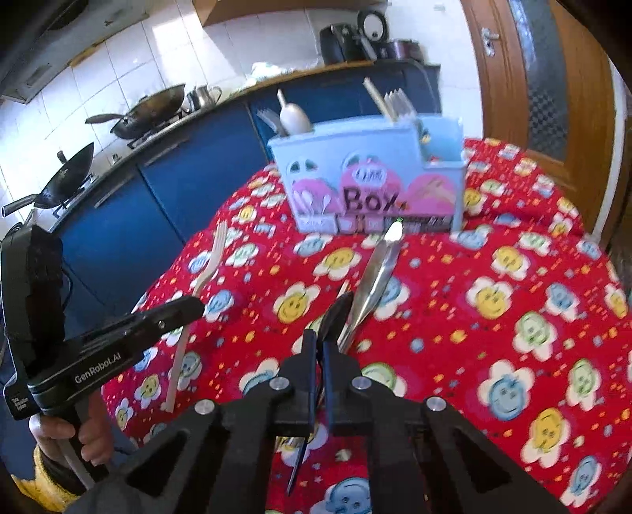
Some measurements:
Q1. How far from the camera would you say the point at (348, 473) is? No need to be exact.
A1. Approximately 0.10 meters

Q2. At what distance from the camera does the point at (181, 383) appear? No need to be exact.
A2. Approximately 0.17 meters

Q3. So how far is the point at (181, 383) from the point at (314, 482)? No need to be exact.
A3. Approximately 0.14 meters

